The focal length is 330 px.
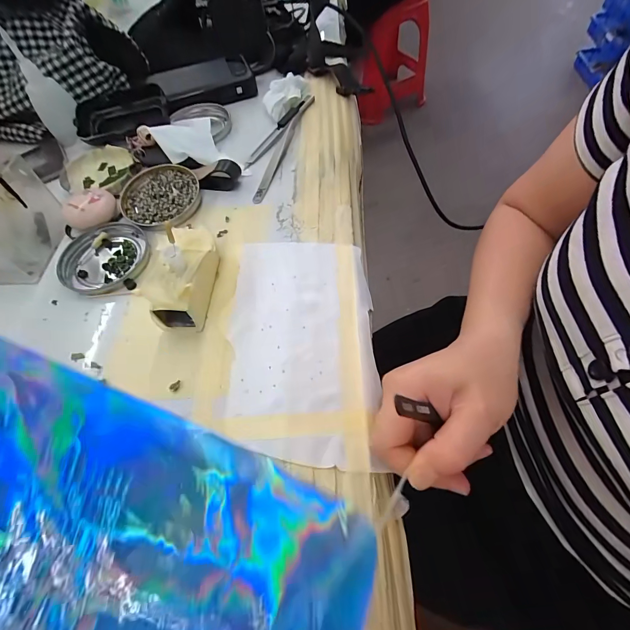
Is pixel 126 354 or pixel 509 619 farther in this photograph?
pixel 509 619

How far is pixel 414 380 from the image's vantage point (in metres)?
0.206

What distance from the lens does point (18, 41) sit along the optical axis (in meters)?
0.402

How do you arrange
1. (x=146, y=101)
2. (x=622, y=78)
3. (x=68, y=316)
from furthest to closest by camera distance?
(x=146, y=101) → (x=68, y=316) → (x=622, y=78)

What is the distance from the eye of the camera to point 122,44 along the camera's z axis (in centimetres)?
43.2

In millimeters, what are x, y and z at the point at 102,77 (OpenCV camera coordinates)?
(-259, -290, 409)

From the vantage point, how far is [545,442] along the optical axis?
0.266 metres

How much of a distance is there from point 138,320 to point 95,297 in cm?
5.2

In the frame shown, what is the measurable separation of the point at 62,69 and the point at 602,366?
587 mm

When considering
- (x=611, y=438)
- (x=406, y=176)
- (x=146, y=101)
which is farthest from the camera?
(x=406, y=176)

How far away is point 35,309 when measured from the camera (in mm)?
291

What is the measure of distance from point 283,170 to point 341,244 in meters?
0.124

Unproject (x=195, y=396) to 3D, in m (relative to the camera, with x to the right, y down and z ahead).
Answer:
(-0.085, 0.058, 0.238)

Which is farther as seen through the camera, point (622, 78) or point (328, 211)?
point (328, 211)

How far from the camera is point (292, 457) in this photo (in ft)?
0.695

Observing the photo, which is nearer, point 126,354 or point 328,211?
point 126,354

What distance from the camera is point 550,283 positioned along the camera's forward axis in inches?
9.13

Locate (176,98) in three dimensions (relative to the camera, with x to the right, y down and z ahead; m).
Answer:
(-0.173, -0.270, 0.417)

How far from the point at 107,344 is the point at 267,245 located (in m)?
0.155

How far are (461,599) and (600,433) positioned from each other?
1.184 ft

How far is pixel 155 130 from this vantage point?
14.75 inches

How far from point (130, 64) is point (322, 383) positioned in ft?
1.663

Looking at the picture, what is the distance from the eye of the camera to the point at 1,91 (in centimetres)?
39.9
